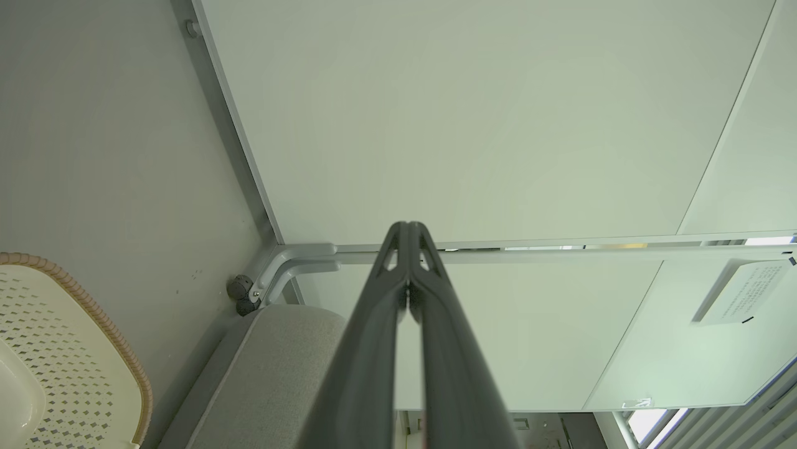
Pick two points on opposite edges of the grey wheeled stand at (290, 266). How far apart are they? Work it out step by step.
Physical size ~ 32.5 cm
Opposite edges: (230, 297), (332, 245)
Size in pixels = sqrt((332 - 230)**2 + (297 - 245)**2) = 114 px
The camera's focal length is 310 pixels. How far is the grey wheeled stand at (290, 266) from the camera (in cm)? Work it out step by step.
Depth = focal length * physical size / size in pixels = 310 * 32.5 / 114 = 88.4 cm
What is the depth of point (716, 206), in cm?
82.5
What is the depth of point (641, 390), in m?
1.396
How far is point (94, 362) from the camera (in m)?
0.387
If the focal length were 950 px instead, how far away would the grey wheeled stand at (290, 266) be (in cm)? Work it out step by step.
Depth = focal length * physical size / size in pixels = 950 * 32.5 / 114 = 270.8 cm
